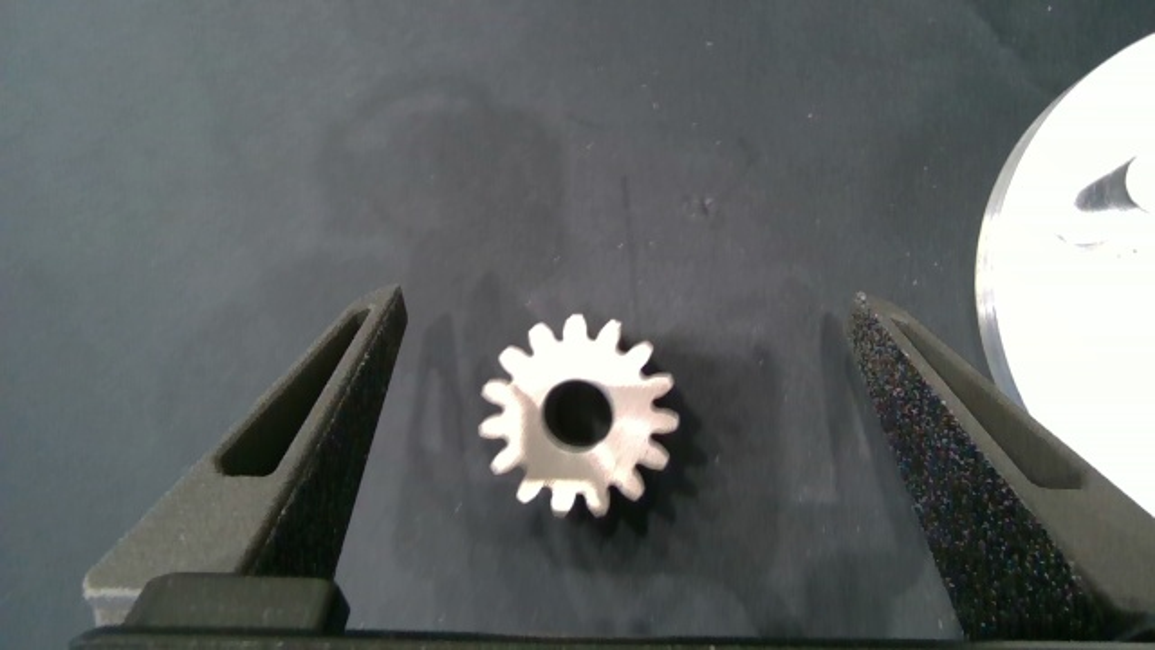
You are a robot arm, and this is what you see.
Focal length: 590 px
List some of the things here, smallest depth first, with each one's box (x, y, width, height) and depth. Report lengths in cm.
- silver metal gear: [478, 314, 201, 202], 12.4 cm
- silver metal disc: [976, 36, 179, 479], 13.9 cm

